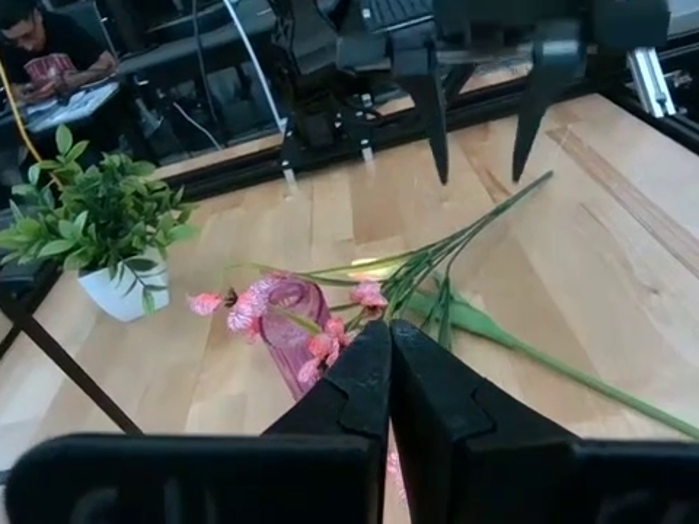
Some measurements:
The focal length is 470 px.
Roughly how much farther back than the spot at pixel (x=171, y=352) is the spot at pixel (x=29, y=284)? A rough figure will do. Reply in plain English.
137 mm farther.
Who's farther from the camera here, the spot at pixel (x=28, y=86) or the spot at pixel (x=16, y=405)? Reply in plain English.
That would be the spot at pixel (x=28, y=86).
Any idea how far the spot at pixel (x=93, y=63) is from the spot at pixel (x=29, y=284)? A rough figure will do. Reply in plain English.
About 2270 mm.
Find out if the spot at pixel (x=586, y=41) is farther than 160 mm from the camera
yes
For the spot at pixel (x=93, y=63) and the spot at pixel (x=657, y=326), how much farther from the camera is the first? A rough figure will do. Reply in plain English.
Close to 2036 mm.
